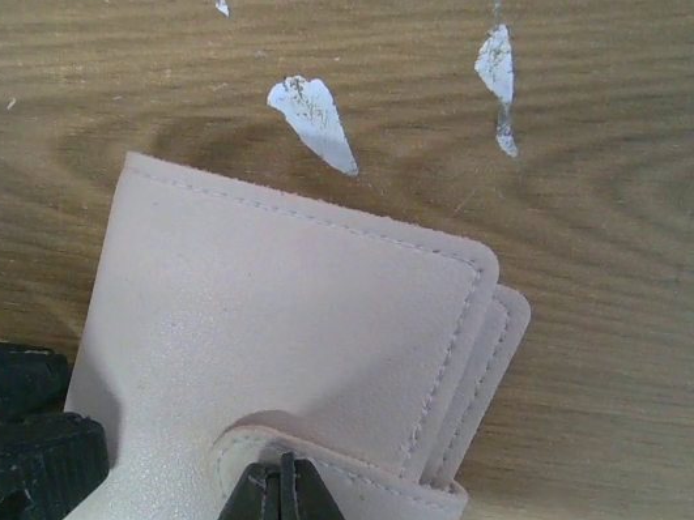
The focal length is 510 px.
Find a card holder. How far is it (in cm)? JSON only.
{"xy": [265, 322], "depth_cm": 9.3}
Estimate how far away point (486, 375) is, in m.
0.092
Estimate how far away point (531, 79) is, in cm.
9.1
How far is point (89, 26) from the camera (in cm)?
10.2
